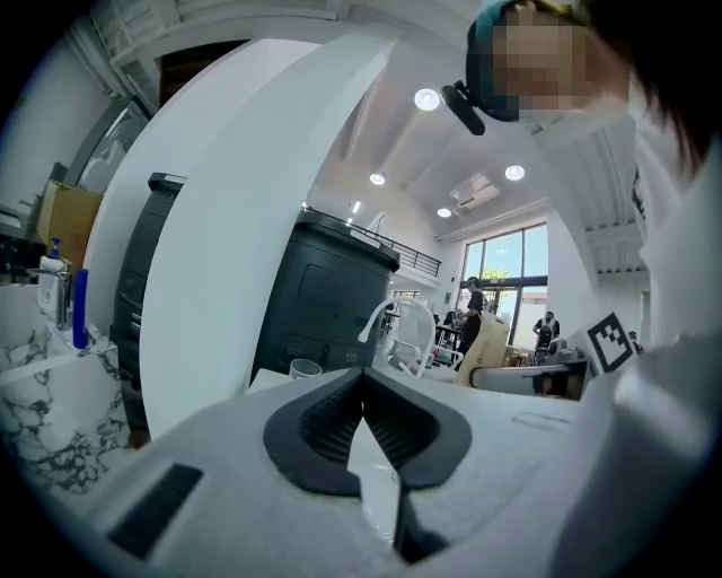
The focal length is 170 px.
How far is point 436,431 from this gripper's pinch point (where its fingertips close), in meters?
0.066

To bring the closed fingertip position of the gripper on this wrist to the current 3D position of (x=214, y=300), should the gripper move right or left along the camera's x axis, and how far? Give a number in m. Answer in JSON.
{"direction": "left", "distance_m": 0.265}

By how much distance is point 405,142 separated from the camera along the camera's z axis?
3930mm

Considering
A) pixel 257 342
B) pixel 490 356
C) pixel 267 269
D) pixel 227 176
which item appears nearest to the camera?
pixel 490 356

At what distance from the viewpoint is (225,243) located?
0.252 m

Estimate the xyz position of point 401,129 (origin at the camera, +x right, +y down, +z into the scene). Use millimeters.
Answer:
(1086, -4172, 3565)

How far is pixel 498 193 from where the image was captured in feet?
13.312

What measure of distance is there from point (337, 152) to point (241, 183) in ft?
20.867

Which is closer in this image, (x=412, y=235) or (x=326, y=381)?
(x=326, y=381)

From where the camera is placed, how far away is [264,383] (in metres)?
0.387

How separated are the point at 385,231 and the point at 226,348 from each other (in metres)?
6.328

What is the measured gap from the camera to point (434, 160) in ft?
13.459

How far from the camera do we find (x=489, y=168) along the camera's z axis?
3.542 m

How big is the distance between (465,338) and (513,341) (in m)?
3.347

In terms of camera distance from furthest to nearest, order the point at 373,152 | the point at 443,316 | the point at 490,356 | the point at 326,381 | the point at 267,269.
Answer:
the point at 443,316
the point at 373,152
the point at 267,269
the point at 490,356
the point at 326,381

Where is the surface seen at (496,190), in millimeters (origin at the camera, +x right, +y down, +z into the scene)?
(4151, -2883, 3975)

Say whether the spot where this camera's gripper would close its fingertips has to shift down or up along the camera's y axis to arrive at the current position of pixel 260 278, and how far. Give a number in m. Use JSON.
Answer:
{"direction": "up", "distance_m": 0.069}

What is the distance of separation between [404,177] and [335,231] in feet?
19.649

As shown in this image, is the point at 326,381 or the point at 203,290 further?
the point at 203,290

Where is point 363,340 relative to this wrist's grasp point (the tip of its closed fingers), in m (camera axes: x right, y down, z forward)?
(0.002, 0.121, 0.408)

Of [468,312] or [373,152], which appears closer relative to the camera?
[468,312]

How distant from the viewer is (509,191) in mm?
3785

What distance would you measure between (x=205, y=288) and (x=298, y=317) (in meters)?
0.349

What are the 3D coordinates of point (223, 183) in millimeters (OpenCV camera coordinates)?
(-248, -185, 234)

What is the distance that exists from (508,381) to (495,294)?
19.864 ft

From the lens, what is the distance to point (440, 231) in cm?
641.5

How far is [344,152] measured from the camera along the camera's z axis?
482.1 centimetres
